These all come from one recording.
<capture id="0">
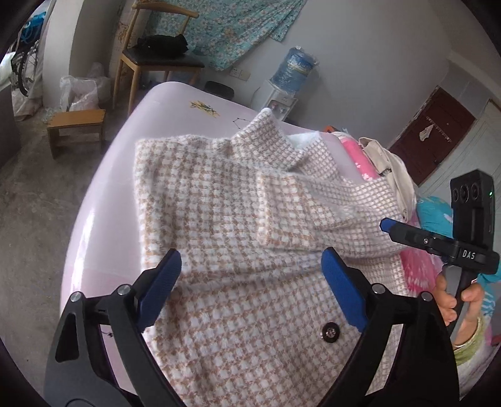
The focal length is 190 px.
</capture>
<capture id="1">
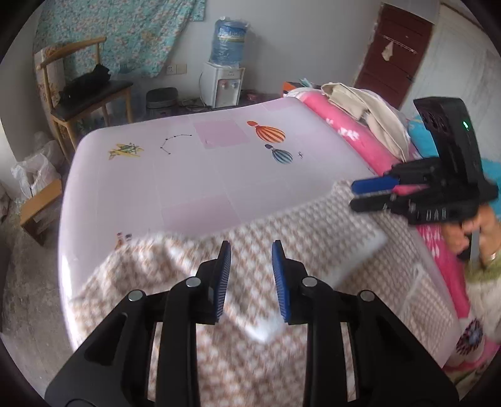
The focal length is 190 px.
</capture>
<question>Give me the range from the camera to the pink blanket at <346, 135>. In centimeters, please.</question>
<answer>Around 44.5 centimeters.</answer>
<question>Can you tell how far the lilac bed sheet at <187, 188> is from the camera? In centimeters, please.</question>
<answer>Around 26.8 centimeters.</answer>
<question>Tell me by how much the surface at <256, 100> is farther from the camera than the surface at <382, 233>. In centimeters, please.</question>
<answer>Around 144.4 centimeters.</answer>
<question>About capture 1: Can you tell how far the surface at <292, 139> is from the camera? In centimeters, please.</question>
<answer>Around 40.0 centimeters.</answer>
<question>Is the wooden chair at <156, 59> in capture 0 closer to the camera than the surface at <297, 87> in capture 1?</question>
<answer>Yes.</answer>
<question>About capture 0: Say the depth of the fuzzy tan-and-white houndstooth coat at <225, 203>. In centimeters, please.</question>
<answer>Around 21.7 centimeters.</answer>
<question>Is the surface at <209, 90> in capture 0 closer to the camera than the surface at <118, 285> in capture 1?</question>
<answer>No.</answer>
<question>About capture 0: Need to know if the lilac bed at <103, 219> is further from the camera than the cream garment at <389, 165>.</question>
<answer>No.</answer>
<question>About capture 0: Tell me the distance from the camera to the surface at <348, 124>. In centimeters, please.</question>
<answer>Around 205.4 centimeters.</answer>
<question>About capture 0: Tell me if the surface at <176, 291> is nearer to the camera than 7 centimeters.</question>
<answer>No.</answer>
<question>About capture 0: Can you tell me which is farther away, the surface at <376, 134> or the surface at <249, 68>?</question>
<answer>The surface at <376, 134>.</answer>
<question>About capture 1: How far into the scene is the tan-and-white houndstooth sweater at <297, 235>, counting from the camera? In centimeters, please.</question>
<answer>Around 20.2 centimeters.</answer>
